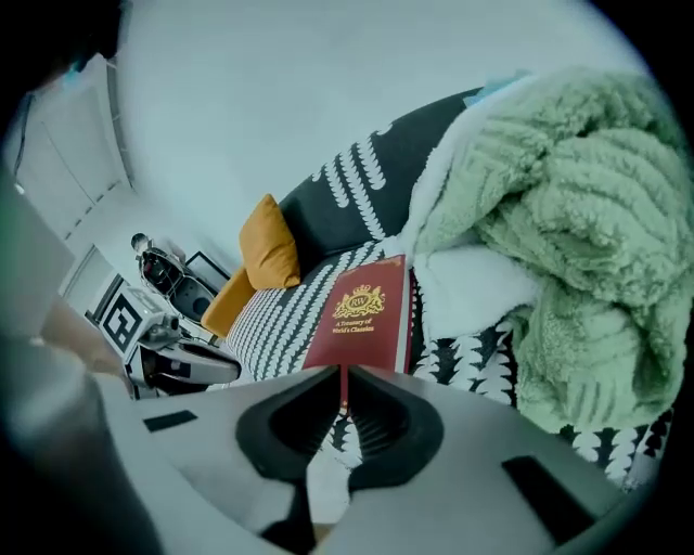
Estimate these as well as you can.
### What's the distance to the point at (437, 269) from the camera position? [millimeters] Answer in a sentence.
The camera is separated from the point at (437, 269) by 238 mm.

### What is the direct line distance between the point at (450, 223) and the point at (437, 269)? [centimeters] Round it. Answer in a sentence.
The real-world distance between the point at (450, 223) and the point at (437, 269) is approximately 10 cm.

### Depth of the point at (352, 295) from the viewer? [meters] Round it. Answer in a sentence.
Measured from the camera, the point at (352, 295) is 0.31 m away.

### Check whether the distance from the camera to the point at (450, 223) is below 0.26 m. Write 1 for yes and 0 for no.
1

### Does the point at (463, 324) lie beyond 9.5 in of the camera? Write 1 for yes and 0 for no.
0

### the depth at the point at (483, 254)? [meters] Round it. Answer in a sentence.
In camera coordinates, the point at (483, 254) has a depth of 0.18 m.

